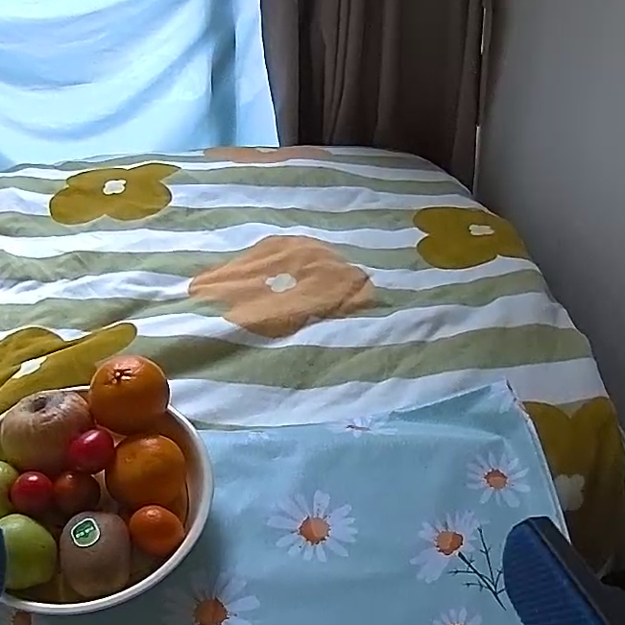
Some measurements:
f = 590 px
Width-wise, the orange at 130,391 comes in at 6.0 centimetres.
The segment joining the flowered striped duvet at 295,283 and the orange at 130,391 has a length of 55.9 centimetres.
